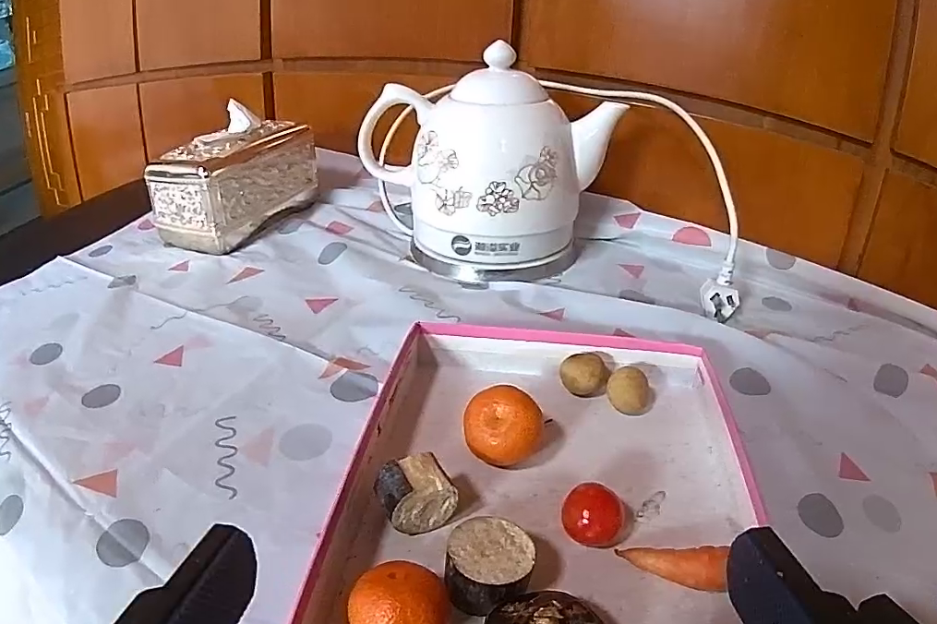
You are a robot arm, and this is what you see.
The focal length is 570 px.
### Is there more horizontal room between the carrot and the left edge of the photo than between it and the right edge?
yes

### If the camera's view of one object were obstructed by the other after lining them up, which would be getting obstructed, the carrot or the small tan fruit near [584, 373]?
the small tan fruit

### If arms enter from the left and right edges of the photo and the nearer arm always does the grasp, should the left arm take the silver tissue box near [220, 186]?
yes

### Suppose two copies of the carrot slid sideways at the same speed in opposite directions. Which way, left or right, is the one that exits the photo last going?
left

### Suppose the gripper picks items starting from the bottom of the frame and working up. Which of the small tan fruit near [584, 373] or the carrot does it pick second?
the small tan fruit

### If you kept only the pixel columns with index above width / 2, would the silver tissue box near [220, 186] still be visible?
no

